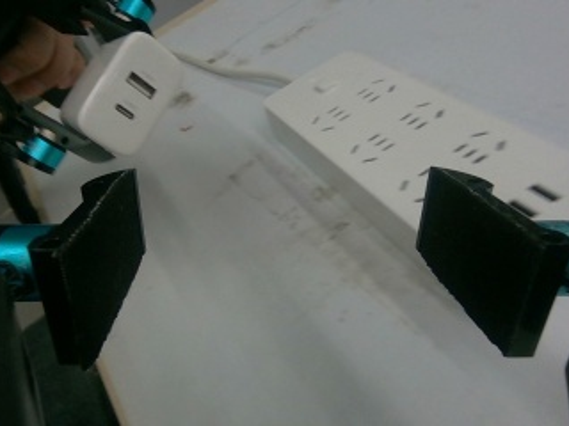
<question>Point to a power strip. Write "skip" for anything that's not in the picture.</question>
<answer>x=425, y=149</answer>
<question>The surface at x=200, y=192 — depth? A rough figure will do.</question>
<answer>approx. 30 cm</answer>
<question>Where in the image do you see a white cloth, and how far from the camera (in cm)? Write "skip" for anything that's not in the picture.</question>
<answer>skip</answer>
